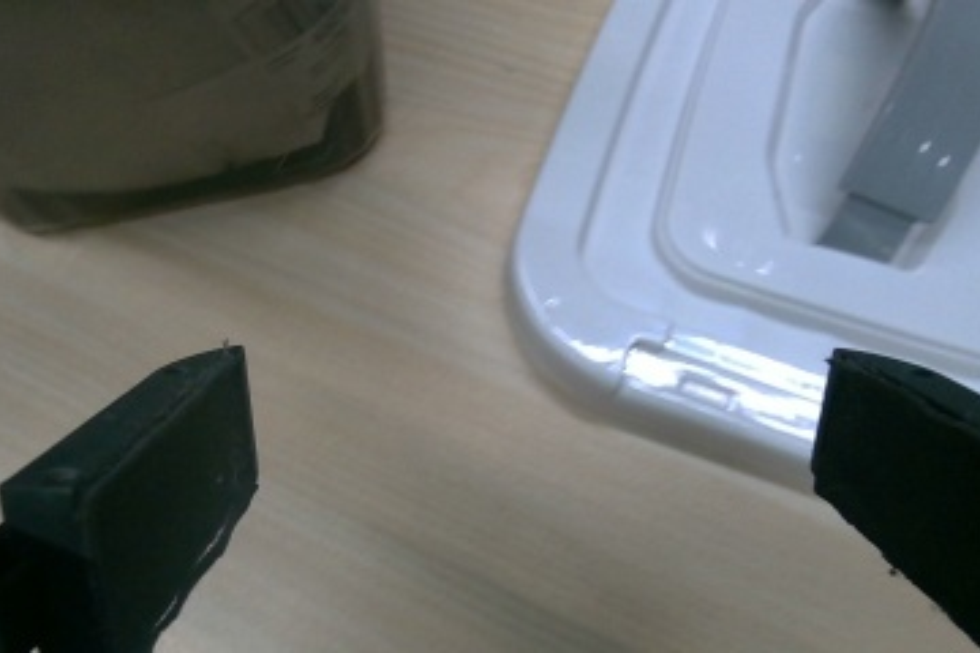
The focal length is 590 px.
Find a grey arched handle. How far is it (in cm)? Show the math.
Position in the image: (929, 129)
Edges: (886, 100), (978, 147)
Span in pixels = √((978 − 886)² + (147 − 100)²) = 103 px
Physical span ≈ 2.3 cm
Distance = focal length × physical span / span in pixels = 590 × 2.3 / 103 = 13.2 cm
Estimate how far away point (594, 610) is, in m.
0.128
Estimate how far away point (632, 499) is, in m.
0.139
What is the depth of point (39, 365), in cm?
15.7
